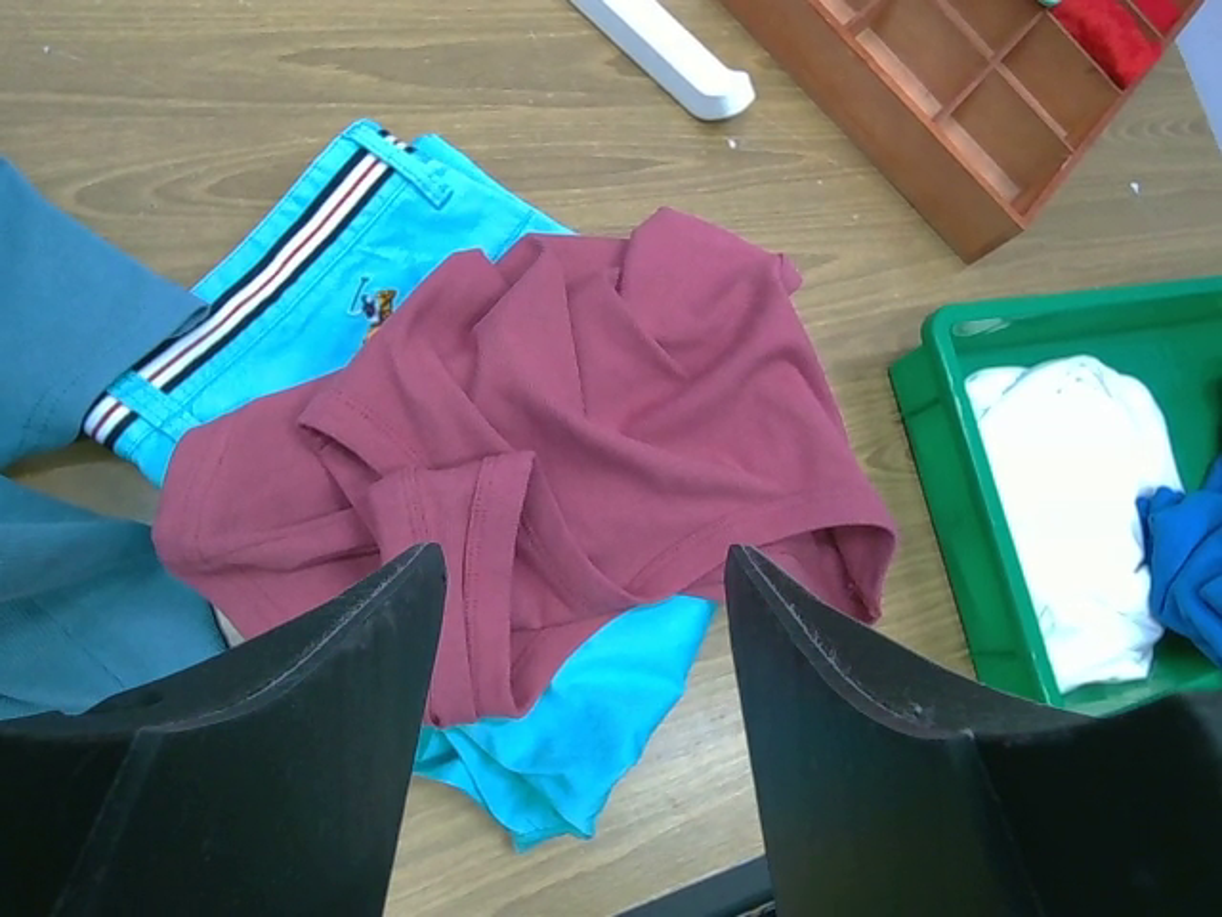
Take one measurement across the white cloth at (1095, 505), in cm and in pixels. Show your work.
Actual size ≈ 20.5 cm
Opposite edges: (1052, 361), (1146, 674)
Apparent size = sqrt((1146 - 1052)^2 + (674 - 361)^2) = 327 px
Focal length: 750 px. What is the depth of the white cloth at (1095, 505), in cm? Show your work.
Distance from the camera = focal length * actual size / apparent size = 750 * 20.5 / 327 = 47.0 cm
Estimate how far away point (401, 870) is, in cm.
33.3
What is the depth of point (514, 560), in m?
0.329
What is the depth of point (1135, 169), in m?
0.601
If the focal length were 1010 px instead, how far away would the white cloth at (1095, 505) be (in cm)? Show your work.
Distance from the camera = focal length * actual size / apparent size = 1010 * 20.5 / 327 = 63.3 cm
